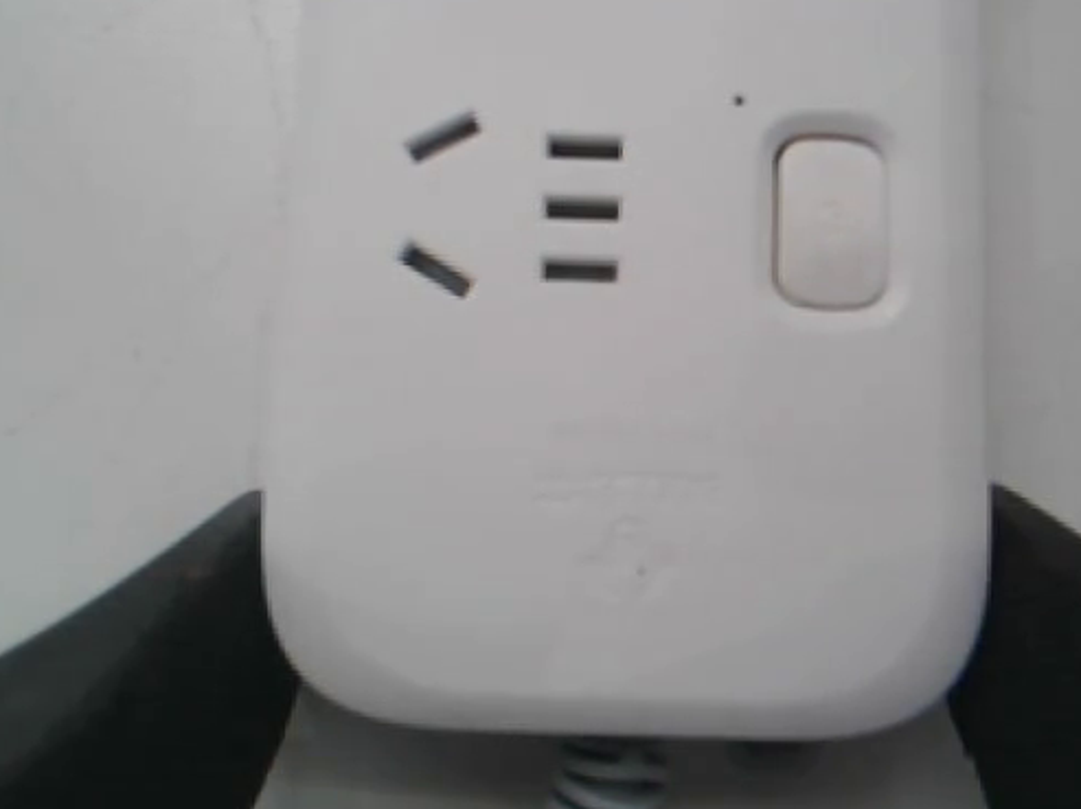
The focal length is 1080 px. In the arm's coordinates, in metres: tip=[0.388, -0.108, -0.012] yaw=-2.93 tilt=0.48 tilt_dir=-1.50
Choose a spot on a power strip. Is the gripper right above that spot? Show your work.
Power strip: pixel (619, 415)
Spot straight below the gripper: (629, 609)
Offset right in the picture: about -0.003 m
Offset up in the picture: about 0.021 m
Picture right, in the arm's axes = (cos(yaw), sin(yaw)) = (cos(-2.93), sin(-2.93)) = (-0.978, -0.210)
Picture up, in the arm's axes = (-sin(yaw), cos(yaw)) = (0.210, -0.978)
Move = offset right * picture right + offset up * picture up = -0.003 * (-0.978, -0.210) + 0.021 * (0.210, -0.978) = (0.007, -0.020) m
Target = tip + move = (0.388, -0.108) + (0.007, -0.020) = (0.395, -0.128) m
Length of the move = sqrt(0.007^2 + (-0.020)^2) = 0.021 m
Lined up (within 0.02 m)? 0.021 >= 0.02, so no
